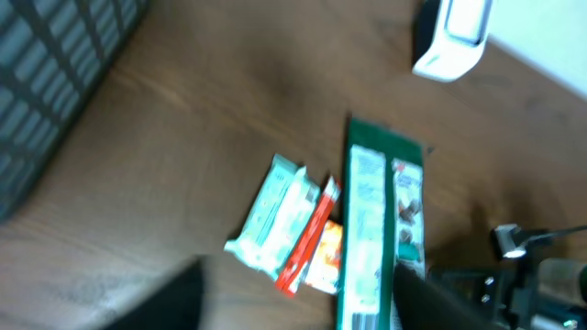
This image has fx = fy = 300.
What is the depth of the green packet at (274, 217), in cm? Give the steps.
Physical span: about 13.3 cm
Edge pixels: (248, 266), (302, 167)
Span in the image = sqrt((302 - 248)^2 + (266 - 167)^2) = 113 px
Depth = focal length * physical span / span in the image = 300 * 13.3 / 113 = 35.3 cm
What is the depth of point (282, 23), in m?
0.414
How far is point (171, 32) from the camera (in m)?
0.363
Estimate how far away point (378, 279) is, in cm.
35.3
